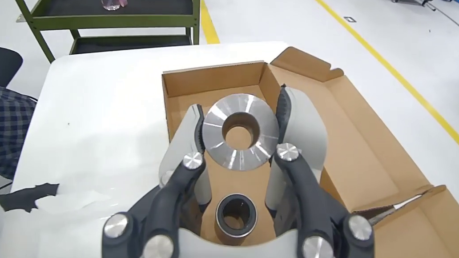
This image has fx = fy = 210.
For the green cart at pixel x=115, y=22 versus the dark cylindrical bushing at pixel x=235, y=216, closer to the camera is the dark cylindrical bushing.
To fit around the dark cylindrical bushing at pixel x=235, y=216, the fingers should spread 5 centimeters.
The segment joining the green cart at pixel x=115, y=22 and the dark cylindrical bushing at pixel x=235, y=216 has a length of 89 centimeters.
